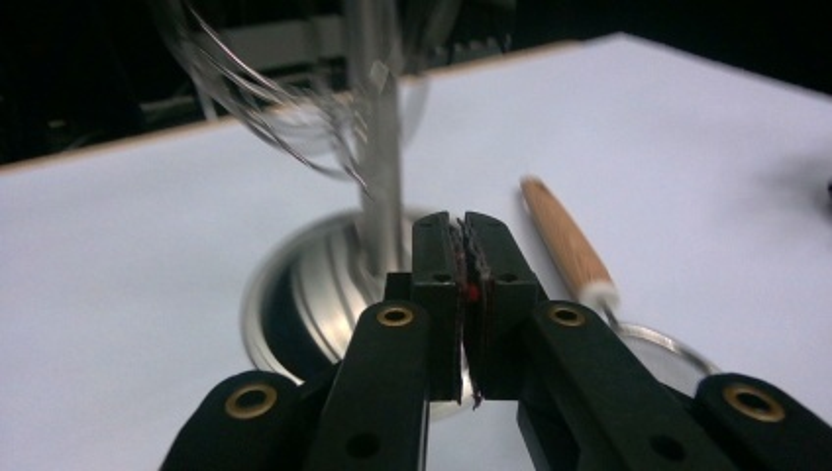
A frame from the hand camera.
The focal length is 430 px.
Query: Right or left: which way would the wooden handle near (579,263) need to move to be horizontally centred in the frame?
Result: left
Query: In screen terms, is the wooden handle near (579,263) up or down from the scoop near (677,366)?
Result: up
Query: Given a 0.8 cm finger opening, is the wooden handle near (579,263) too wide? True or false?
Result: true
